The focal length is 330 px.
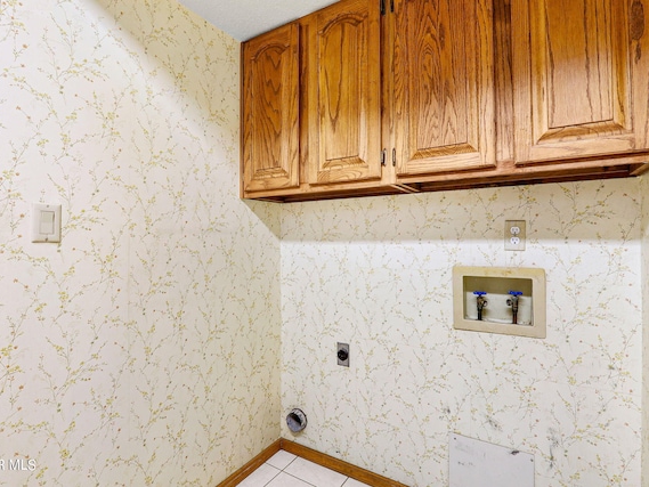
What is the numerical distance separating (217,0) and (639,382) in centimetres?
222

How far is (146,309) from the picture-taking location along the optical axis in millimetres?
1288

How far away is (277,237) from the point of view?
198 centimetres

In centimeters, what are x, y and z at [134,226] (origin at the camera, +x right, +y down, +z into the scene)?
(-73, -6, 125)

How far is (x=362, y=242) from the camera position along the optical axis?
175 cm

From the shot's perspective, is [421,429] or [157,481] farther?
[421,429]

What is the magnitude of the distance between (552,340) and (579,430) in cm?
35

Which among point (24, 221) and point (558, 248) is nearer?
point (24, 221)

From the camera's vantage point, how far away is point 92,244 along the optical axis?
1.13 meters

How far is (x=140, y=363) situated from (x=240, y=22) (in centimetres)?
157

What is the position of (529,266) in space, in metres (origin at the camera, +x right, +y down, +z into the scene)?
(0.85, 0.09, 1.36)

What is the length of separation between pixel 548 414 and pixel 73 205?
1923 millimetres

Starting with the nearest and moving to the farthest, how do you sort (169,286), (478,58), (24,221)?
(24,221)
(478,58)
(169,286)

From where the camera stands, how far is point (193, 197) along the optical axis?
1.47m

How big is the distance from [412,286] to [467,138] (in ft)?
2.40

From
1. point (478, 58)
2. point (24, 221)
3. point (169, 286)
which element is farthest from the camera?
point (169, 286)

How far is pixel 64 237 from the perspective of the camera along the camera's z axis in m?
1.05

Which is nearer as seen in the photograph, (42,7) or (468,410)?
(42,7)

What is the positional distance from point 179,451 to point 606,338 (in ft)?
5.81

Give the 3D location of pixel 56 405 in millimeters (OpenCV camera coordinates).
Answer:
(-845, 510, 1027)

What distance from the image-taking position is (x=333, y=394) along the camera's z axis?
5.97ft

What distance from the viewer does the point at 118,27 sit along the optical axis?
1192mm

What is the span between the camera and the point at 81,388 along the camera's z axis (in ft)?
3.58
